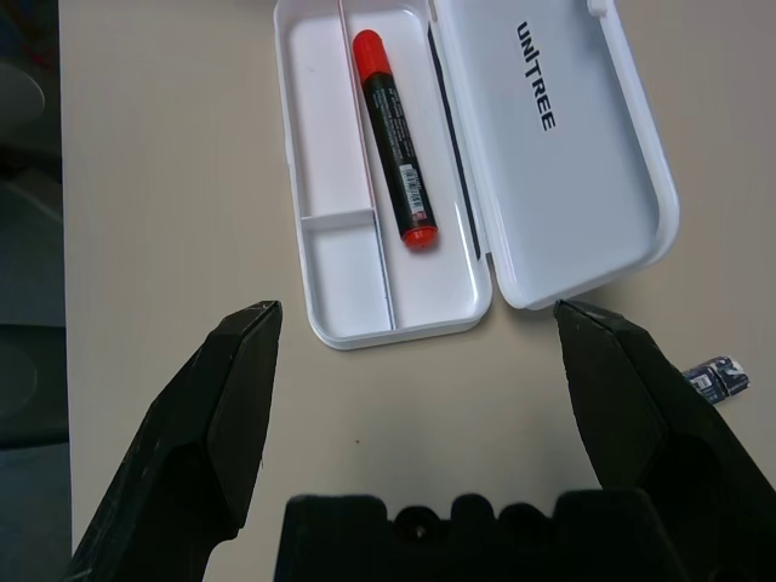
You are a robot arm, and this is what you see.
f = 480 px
So how far is the red marker at (418, 230) from the case at (548, 175)? I need it in inches. approx. 2.4 in
I need to know which is nearer the camera, the case or the red marker. the case
I'm about to grab the red marker. How wide is it? I need it in inches. approx. 0.6 in
